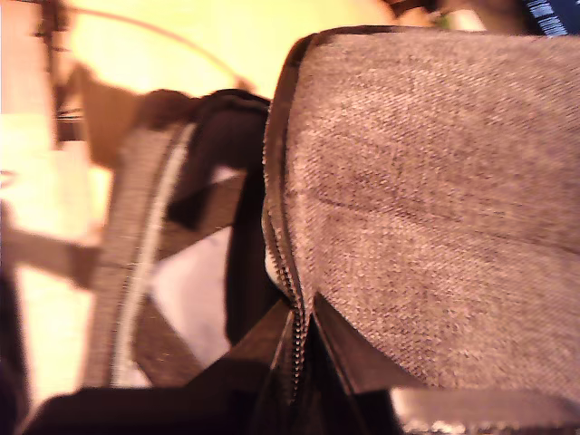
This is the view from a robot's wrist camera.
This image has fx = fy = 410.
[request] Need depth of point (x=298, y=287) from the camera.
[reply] 115 millimeters
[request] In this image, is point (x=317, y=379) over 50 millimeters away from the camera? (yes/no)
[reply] yes
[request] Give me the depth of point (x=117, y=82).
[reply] 337 millimeters
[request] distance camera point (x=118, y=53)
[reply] 344 millimeters
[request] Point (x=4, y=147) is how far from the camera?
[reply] 281 millimeters
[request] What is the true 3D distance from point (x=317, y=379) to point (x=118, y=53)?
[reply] 334 millimeters
